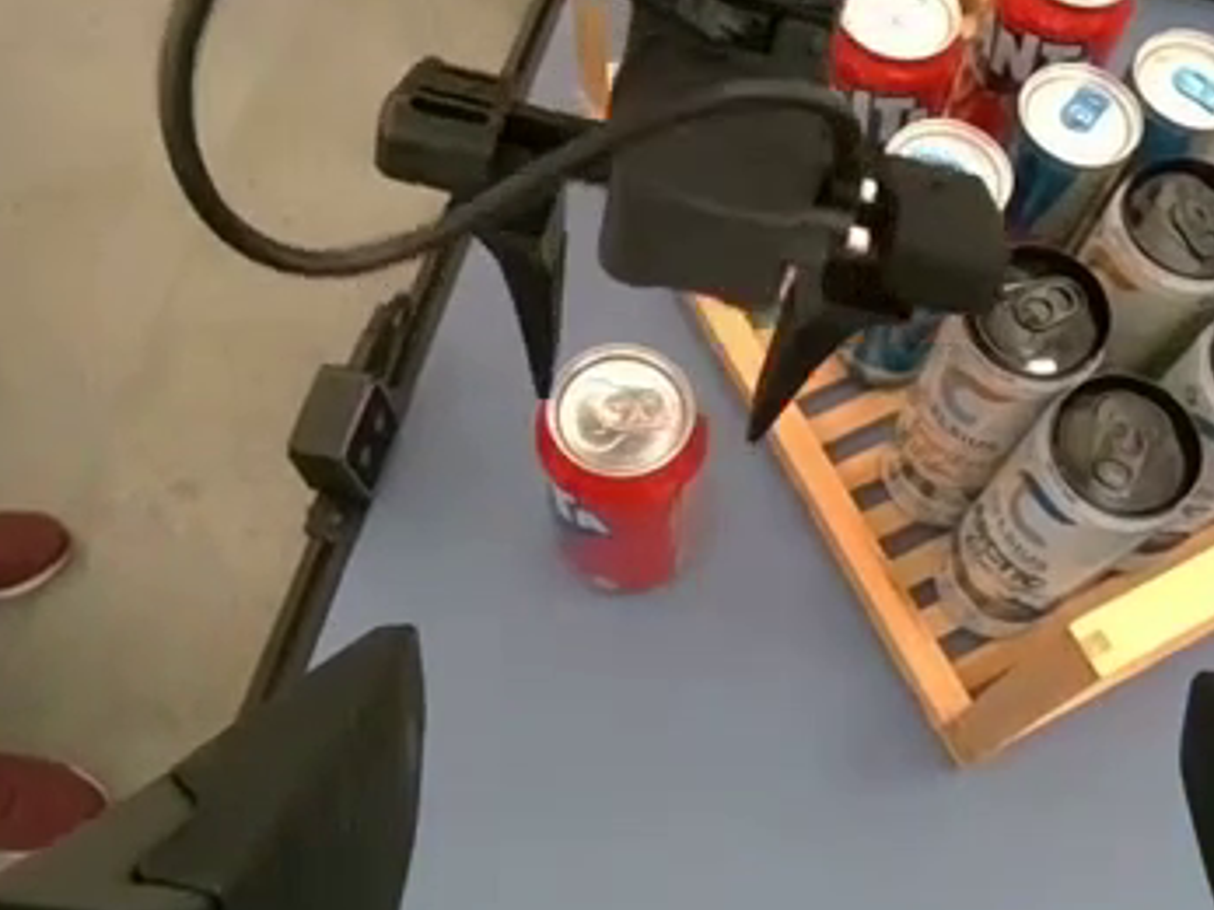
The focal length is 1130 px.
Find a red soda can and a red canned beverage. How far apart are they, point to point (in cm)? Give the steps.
Red soda can: pixel (1061, 5), depth ≈ 48.9 cm
Red canned beverage: pixel (620, 418), depth ≈ 41.0 cm
Difference across the image ≈ 26.2 cm
Depth difference = 48.9 − 41.0 = 7.9 cm
Straight-line distance = √(difference across the image² + depth difference²) = √(26.2² + 7.9²) = 27.4 cm
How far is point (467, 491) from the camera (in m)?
0.53
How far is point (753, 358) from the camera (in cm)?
54.5
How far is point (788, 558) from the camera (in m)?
0.53
